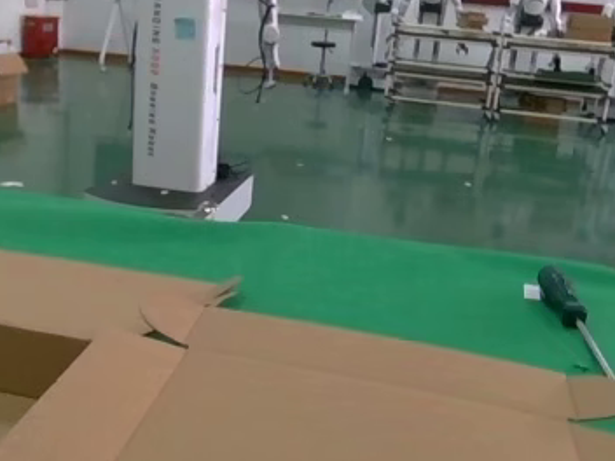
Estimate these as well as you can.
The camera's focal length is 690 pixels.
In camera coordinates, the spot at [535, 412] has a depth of 0.4 meters.
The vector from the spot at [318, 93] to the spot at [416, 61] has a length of 0.9 meters.
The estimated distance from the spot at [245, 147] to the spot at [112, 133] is 0.9 meters.
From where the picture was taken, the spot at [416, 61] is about 6.2 meters away.
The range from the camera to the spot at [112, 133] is 4.6 meters.
